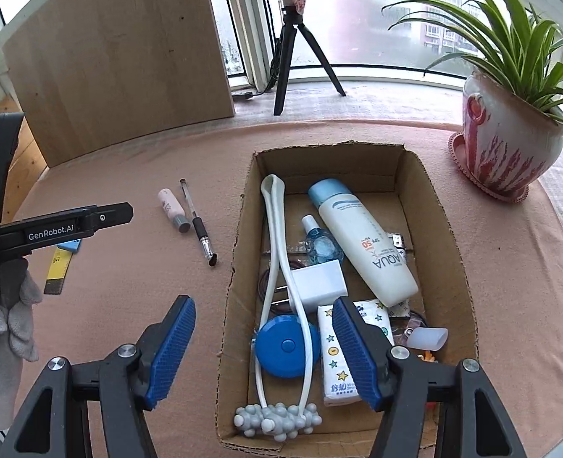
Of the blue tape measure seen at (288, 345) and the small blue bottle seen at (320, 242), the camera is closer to the blue tape measure.
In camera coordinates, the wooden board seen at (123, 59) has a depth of 335 millimeters.
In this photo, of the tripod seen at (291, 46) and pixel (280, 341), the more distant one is the tripod seen at (291, 46).
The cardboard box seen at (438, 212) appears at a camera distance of 194 millimeters.
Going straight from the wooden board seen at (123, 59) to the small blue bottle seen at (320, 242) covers 470 millimeters.
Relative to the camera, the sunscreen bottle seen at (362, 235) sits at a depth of 212 millimeters.
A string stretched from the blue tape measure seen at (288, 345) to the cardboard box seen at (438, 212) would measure 166 millimeters.
